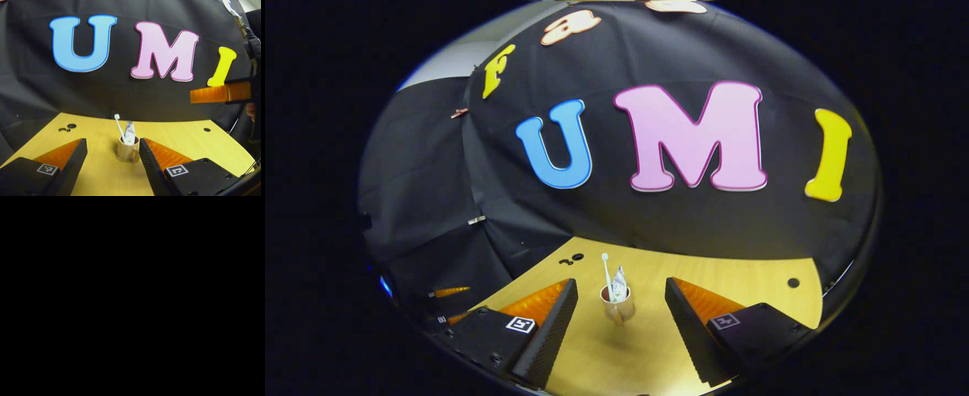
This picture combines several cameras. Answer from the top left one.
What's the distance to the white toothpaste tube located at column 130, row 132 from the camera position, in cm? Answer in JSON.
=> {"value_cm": 44.2}
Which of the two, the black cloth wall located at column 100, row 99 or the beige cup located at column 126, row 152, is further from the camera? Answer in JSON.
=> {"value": "black cloth wall"}
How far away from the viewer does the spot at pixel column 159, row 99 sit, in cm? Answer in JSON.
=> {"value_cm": 68.1}
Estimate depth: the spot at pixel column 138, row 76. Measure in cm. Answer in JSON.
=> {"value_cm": 59.3}
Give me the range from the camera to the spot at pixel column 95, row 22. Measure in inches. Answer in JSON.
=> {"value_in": 17.0}
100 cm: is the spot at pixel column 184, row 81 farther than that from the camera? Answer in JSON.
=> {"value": false}
